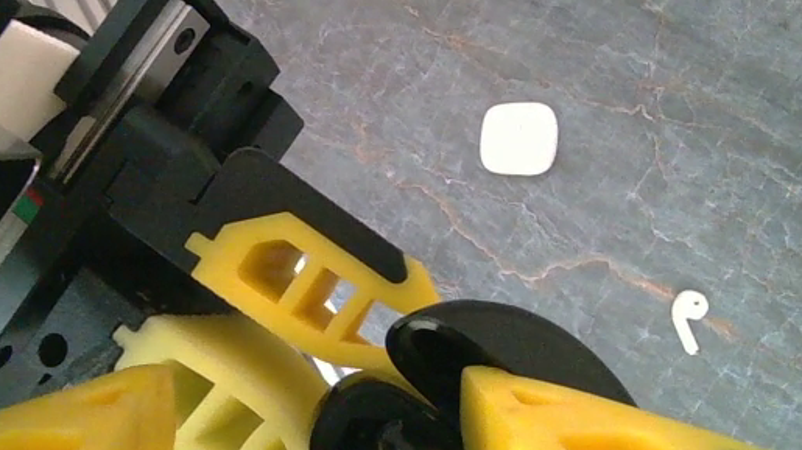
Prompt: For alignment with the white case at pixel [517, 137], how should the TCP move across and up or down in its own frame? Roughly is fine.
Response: 12 cm right, 7 cm down

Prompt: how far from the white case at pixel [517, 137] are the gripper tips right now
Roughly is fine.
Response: around 30 cm

